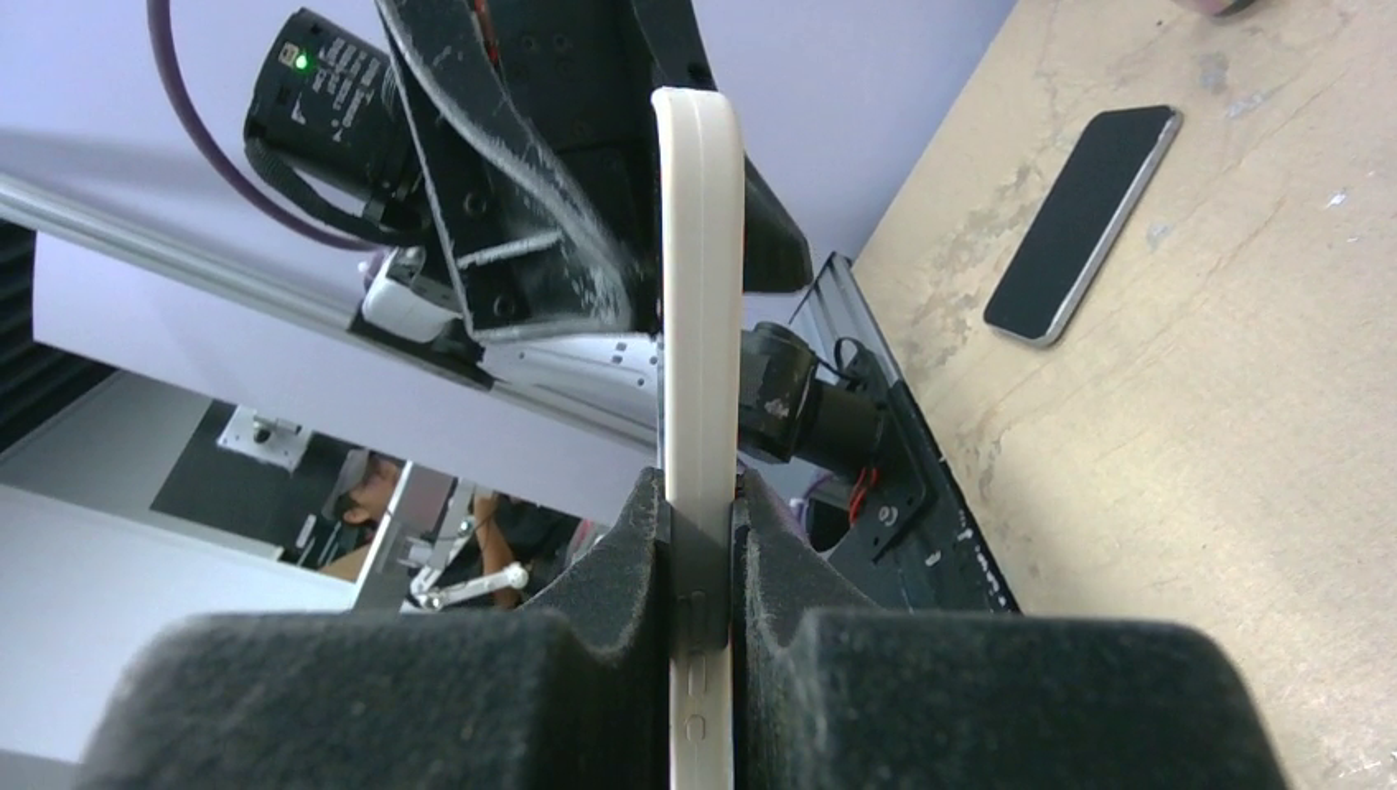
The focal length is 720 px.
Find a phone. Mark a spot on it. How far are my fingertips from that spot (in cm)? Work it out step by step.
Where the fingertips would meet: pixel (704, 479), depth ≈ 15.0 cm
Phone: pixel (1127, 135), depth ≈ 40.5 cm
Ahead = object depth - fingertip depth = 40.5 - 15.0 = 25.5 cm
Right of the fingertips ≈ 24.0 cm
Down from the fingertips ≈ -17.1 cm
Total distance = √(ahead² + right² + down²) = √(25.5² + 24.0² + (-17.1)²) = 39.0 cm
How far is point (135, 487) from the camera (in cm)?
266.3
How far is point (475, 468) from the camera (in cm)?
106.3
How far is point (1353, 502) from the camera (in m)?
0.247
